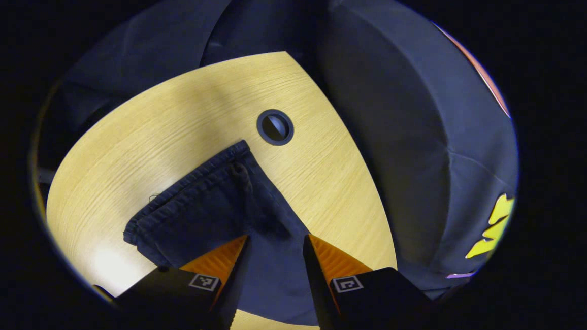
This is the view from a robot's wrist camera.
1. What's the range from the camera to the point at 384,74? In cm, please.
Close to 20.5 centimetres.
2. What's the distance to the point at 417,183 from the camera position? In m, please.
The camera is 0.291 metres from the point at 417,183.
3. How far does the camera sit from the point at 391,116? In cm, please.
Around 25.2 centimetres.
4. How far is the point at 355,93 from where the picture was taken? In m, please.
Approximately 0.270 metres.
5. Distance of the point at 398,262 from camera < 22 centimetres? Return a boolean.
False
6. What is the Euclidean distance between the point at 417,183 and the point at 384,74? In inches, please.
Looks like 10.5 inches.
